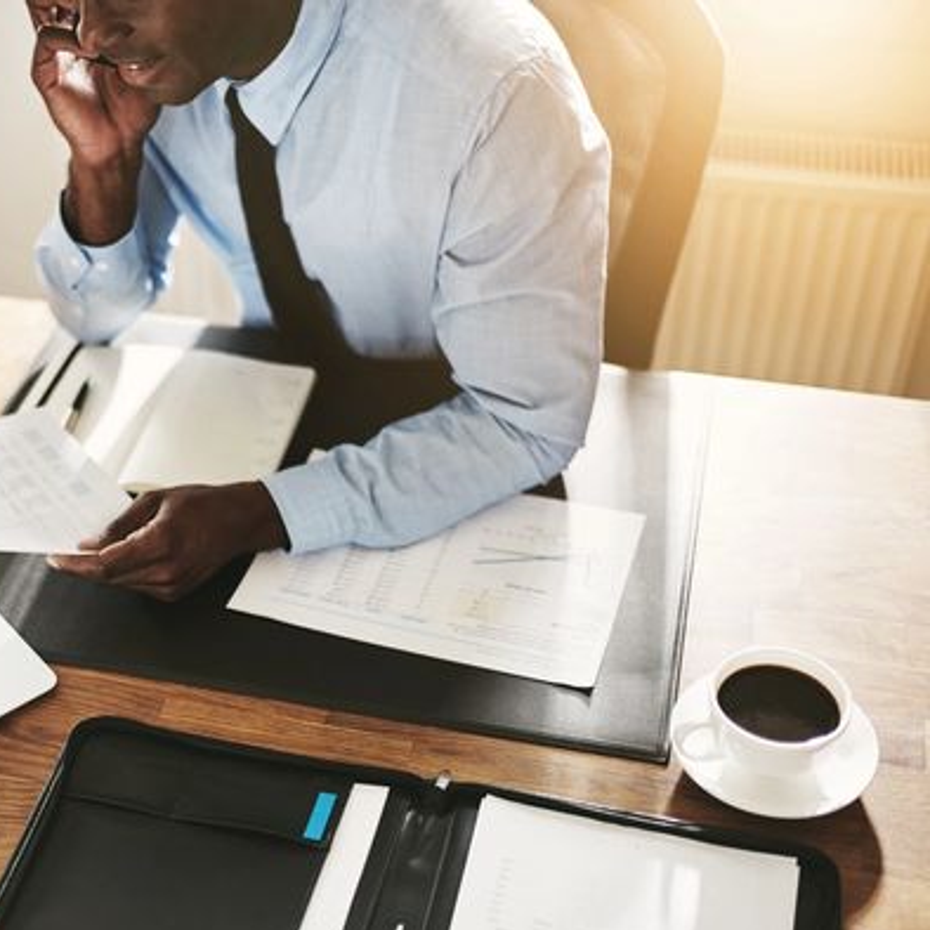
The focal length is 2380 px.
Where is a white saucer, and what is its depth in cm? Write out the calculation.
Position in the image: (775, 791)
Endpoints: (673, 747), (869, 782)
Size in the image = sqrt((869 - 673)^2 + (782 - 747)^2) = 199 px
True size ≈ 12.8 cm
Depth = focal length * true size / size in the image = 2380 * 12.8 / 199 = 153.1 cm
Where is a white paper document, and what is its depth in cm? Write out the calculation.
Position in the image: (470, 591)
Endpoints: (230, 605), (626, 577)
Size in the image = sqrt((626 - 230)^2 + (605 - 577)^2) = 397 px
True size ≈ 28.2 cm
Depth = focal length * true size / size in the image = 2380 * 28.2 / 397 = 169.1 cm
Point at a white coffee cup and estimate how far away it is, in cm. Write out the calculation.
Position in the image: (770, 711)
Endpoints: (673, 737), (850, 692)
Size in the image = sqrt((850 - 673)^2 + (737 - 692)^2) = 183 px
True size ≈ 11.7 cm
Depth = focal length * true size / size in the image = 2380 * 11.7 / 183 = 152.2 cm
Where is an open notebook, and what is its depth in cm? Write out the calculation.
Position in the image: (175, 411)
Endpoints: (24, 400), (298, 421)
Size in the image = sqrt((298 - 24)^2 + (421 - 400)^2) = 275 px
True size ≈ 21.5 cm
Depth = focal length * true size / size in the image = 2380 * 21.5 / 275 = 186.1 cm
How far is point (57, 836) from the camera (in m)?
1.544
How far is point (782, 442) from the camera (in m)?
1.800
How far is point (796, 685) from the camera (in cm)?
152.6
